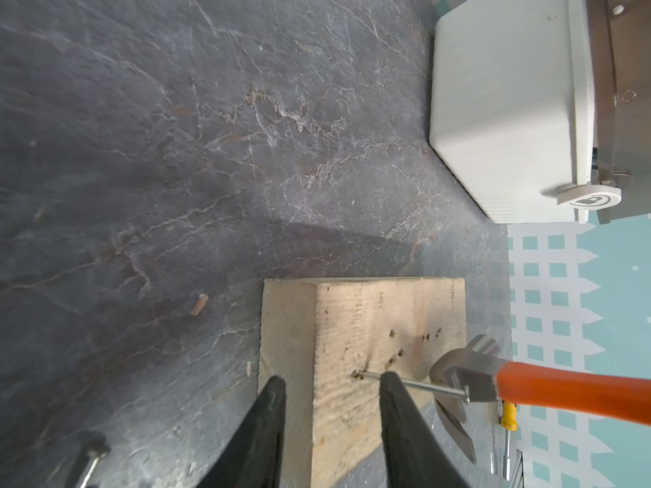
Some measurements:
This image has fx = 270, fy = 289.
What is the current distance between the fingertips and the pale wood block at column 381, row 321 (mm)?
60 mm

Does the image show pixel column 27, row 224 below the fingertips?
no

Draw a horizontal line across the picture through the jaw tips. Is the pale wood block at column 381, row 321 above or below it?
above

